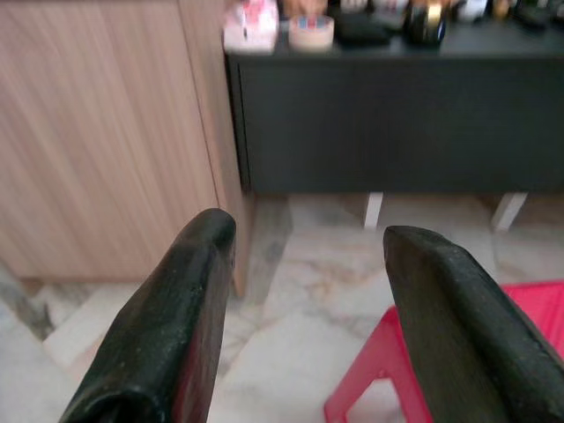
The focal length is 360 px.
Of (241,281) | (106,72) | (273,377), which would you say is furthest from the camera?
(241,281)

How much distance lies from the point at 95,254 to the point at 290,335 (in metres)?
0.479

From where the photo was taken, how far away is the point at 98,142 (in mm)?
598

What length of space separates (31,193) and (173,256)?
2.497ft

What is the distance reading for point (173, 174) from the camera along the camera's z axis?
639mm

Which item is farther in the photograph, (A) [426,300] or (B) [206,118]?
(B) [206,118]

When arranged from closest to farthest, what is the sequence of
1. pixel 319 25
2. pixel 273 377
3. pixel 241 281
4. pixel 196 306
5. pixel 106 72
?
pixel 196 306 → pixel 106 72 → pixel 319 25 → pixel 273 377 → pixel 241 281

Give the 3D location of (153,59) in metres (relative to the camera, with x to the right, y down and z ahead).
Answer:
(-0.180, -0.214, 0.499)

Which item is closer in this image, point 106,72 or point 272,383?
point 106,72

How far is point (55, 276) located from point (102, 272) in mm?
125

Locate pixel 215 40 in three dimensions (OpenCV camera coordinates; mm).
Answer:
(-113, -290, 600)

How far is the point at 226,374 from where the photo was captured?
771 millimetres

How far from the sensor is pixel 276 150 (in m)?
0.804

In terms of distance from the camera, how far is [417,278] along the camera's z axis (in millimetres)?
81

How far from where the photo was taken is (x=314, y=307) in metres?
0.889

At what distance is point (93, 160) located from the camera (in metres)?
0.624

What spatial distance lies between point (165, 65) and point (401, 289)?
50.9 cm

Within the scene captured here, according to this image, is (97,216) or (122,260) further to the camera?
(122,260)

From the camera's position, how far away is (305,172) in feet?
2.767

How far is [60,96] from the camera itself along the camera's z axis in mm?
541

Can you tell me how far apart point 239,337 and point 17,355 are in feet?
1.637

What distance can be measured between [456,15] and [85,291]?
3.759 feet

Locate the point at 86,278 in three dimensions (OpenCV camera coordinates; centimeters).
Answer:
(-47.4, 16.0, 86.5)
